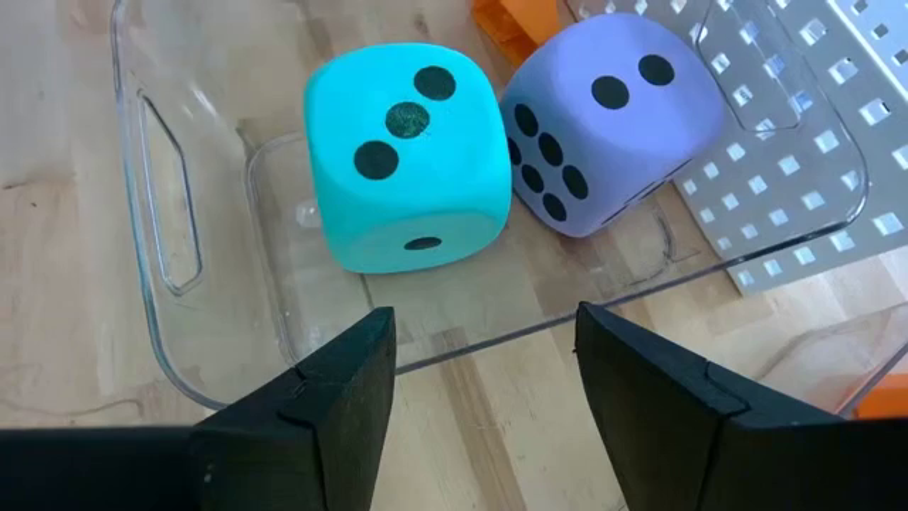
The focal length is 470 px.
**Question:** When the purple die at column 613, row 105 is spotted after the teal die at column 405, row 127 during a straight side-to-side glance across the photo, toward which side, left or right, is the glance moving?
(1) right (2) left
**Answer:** (1)

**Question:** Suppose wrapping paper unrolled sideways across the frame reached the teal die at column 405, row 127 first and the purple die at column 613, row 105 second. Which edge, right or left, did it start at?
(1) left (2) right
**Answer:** (1)

